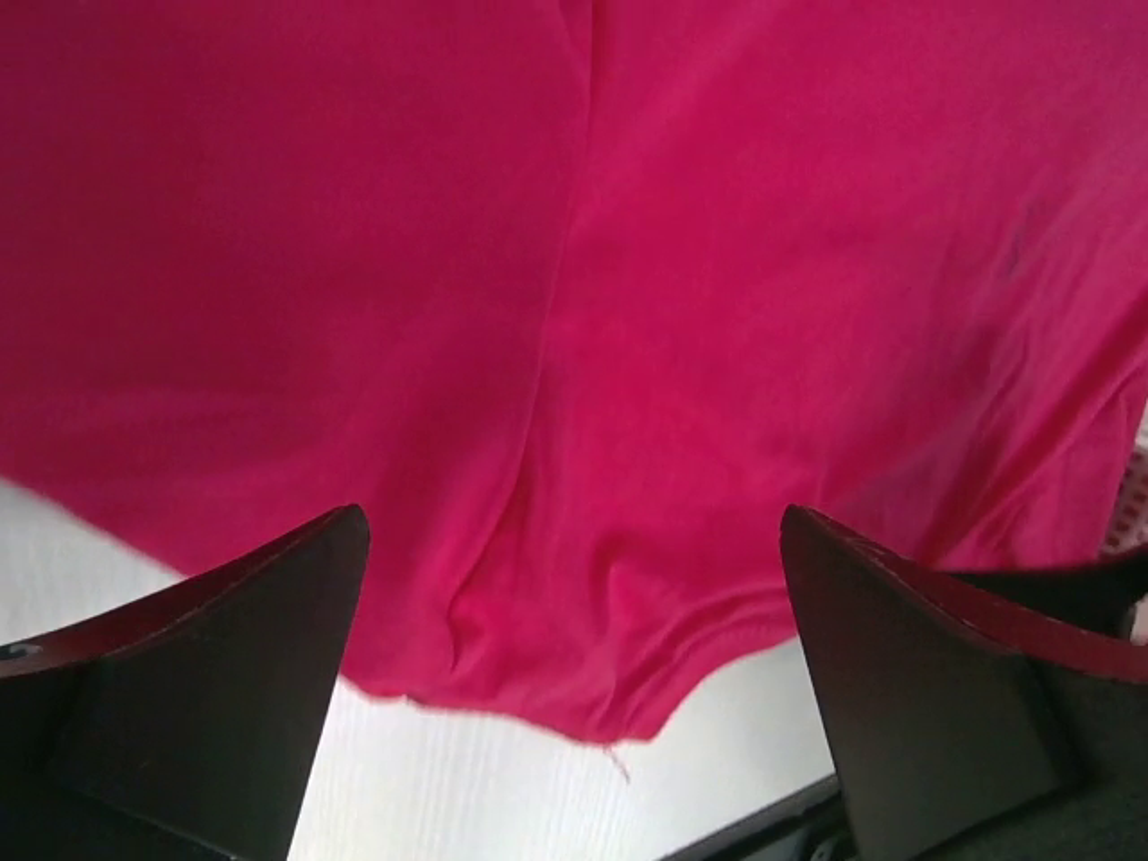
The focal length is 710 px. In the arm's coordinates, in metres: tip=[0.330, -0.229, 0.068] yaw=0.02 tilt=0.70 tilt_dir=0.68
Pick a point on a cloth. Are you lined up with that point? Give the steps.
Cloth: pixel (567, 286)
Where the gripper would land if it went straight down: (467, 432)
Error right in the picture ~ 0.031 m
Error up in the picture ~ 0.034 m
Picture right, in the arm's axes = (cos(yaw), sin(yaw)) = (cos(0.02), sin(0.02)) = (1.000, 0.020)
Picture up, in the arm's axes = (-sin(yaw), cos(yaw)) = (-0.020, 1.000)
Move = error right * picture right + error up * picture up = 0.031 * (1.000, 0.020) + 0.034 * (-0.020, 1.000) = (0.030, 0.035) m
Goal = tip + move = (0.330, -0.229) + (0.030, 0.035) = (0.360, -0.194) m
Distance to move = sqrt(0.030**2 + 0.035**2) = 0.046 m
Lined up (within 0.02 m)? 0.046 >= 0.02, so no
